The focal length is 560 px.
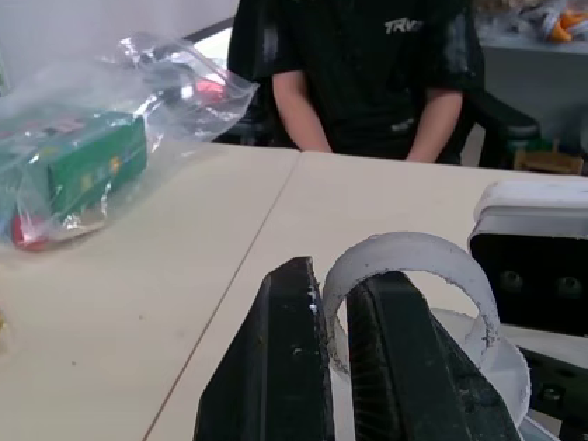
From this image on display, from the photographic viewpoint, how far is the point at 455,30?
1069 mm

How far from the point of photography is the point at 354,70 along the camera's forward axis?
1084 mm

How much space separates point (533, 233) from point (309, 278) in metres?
0.107

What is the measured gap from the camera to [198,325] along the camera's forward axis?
1.394 feet

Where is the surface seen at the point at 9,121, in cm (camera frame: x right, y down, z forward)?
(-28.1, -9.8, 53.5)

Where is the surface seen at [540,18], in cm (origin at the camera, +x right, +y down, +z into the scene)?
(59.3, -48.5, 135.5)

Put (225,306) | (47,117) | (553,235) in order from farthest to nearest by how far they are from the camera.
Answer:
(47,117) → (225,306) → (553,235)

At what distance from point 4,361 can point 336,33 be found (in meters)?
0.873

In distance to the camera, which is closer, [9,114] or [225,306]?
[225,306]

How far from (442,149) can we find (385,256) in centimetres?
108.8

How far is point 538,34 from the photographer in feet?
4.477

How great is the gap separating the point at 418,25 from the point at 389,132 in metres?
0.207

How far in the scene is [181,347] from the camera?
403 millimetres

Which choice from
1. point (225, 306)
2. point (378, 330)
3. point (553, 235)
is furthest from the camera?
point (225, 306)

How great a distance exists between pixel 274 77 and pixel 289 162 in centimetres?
50.7

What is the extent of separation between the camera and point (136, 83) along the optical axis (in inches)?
24.66

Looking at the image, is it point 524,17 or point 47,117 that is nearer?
point 47,117

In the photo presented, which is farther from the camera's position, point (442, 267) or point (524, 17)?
point (524, 17)

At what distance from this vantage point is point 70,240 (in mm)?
522

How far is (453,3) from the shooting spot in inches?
41.70

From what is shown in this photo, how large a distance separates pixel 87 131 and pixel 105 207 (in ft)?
0.255

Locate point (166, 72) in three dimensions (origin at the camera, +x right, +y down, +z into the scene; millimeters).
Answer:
(-150, -174, 648)

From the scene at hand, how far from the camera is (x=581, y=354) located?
17.9 cm
